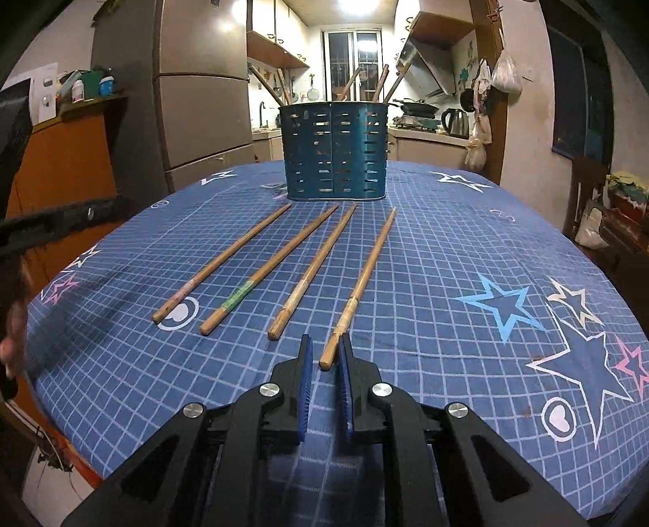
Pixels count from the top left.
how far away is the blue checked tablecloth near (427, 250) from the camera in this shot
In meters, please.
It's roughly 0.219 m from the lens.
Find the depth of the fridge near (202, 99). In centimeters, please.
Looks like 71.9 cm.
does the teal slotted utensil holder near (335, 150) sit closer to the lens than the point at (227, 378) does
No
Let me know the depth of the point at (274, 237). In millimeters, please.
About 253 mm.
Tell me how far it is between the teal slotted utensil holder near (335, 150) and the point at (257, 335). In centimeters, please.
It's about 26.3 cm.
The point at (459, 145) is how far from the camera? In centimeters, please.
About 125.7 cm.
